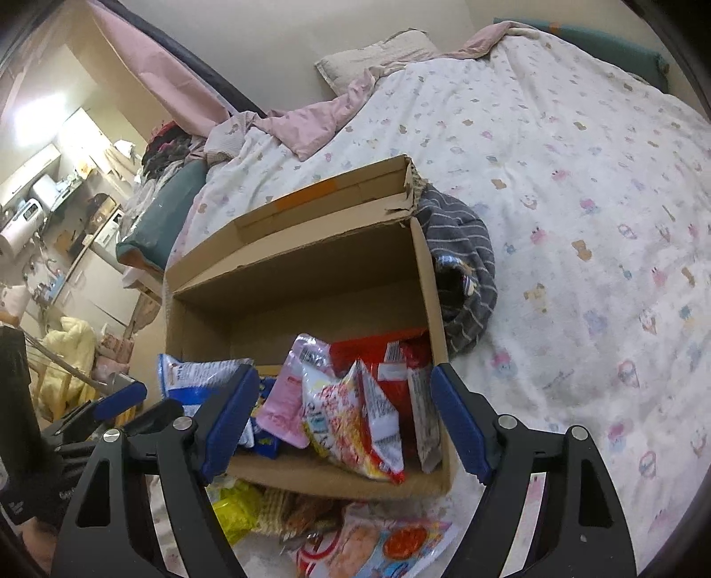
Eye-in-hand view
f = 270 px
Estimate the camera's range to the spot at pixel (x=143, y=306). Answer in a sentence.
The distance between the camera and the spot at pixel (x=143, y=306) comes out to 209.6 cm.

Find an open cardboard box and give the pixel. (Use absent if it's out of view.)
(x=213, y=285)

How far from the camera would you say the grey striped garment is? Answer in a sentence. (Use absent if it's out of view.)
The depth of the grey striped garment is 22.4 cm.

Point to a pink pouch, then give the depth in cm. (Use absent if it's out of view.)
(x=285, y=400), 25.5 cm

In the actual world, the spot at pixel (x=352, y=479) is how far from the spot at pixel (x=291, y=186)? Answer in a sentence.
The distance of the spot at pixel (x=352, y=479) from the spot at pixel (x=291, y=186) is about 56.1 cm.

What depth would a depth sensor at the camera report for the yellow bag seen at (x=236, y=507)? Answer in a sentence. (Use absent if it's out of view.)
The picture puts the yellow bag seen at (x=236, y=507) at a depth of 19.0 cm.

